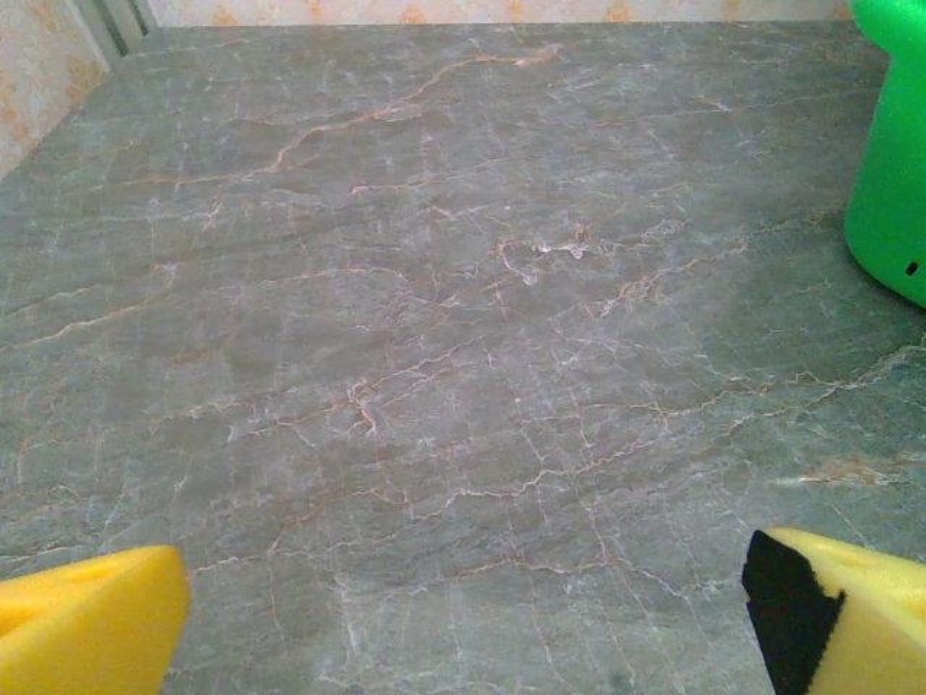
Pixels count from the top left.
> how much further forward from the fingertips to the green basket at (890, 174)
The green basket at (890, 174): 12.4 cm.
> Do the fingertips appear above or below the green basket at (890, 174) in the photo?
In the photo, the fingertips are below the green basket at (890, 174).
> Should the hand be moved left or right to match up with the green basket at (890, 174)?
Right, as far as I can tell.
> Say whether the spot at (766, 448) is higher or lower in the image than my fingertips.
The spot at (766, 448) is higher in the image.
